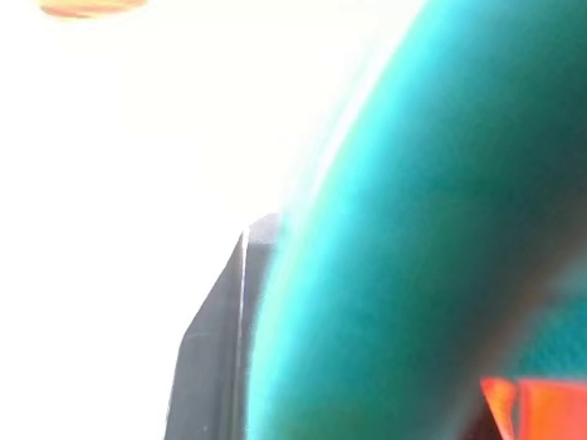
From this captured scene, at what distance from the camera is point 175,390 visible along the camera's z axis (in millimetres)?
61

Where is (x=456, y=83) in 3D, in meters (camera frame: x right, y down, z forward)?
(0.025, -0.021, 0.076)

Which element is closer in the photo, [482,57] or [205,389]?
[205,389]

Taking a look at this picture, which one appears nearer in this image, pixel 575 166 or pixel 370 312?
pixel 370 312

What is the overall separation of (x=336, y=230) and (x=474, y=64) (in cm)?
4.3

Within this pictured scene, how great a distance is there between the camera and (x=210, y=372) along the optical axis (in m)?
0.064

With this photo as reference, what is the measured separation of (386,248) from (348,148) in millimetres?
19

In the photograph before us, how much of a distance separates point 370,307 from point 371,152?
0.070 feet

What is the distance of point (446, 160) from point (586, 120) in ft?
0.213

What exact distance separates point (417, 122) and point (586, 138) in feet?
0.227

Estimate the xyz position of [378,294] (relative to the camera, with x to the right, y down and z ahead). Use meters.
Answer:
(0.011, 0.010, 0.067)

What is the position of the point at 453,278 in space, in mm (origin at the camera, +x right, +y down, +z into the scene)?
(24, 9, 77)

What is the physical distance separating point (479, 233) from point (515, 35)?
0.049 m

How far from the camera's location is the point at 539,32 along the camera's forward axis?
108mm

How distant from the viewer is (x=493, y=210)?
100 mm

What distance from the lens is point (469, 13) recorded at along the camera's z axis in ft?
0.413

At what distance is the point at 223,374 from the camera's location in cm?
6.3

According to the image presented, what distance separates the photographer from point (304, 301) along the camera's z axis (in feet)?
0.216

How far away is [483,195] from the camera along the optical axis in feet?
0.325

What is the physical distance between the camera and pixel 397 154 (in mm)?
68

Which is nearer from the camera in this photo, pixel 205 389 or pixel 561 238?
pixel 205 389
